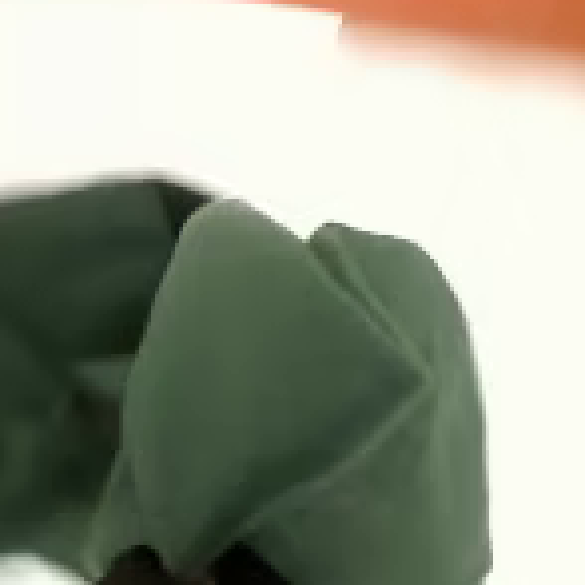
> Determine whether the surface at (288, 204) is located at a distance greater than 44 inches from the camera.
no
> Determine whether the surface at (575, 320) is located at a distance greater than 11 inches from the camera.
yes
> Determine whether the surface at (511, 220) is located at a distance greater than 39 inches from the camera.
no
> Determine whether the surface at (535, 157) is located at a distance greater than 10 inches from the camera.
yes
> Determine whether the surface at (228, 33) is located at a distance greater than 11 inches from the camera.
yes
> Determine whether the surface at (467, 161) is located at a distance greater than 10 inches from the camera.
yes
